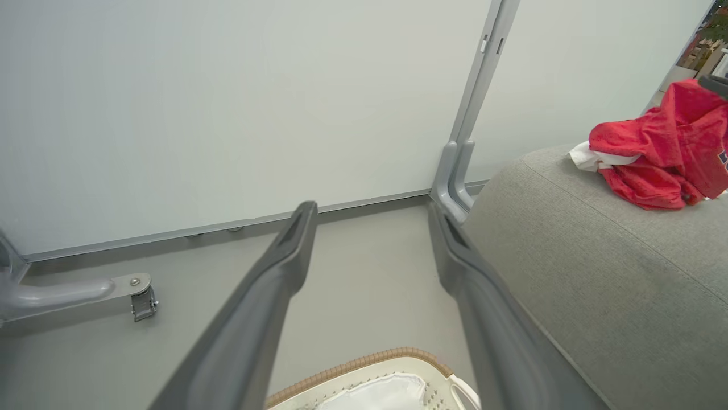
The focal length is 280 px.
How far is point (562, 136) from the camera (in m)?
1.003
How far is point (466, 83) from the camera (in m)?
0.685
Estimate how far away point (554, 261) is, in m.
0.441
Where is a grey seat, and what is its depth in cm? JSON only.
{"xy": [612, 268], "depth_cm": 37.4}
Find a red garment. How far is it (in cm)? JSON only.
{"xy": [675, 175], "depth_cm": 37.4}
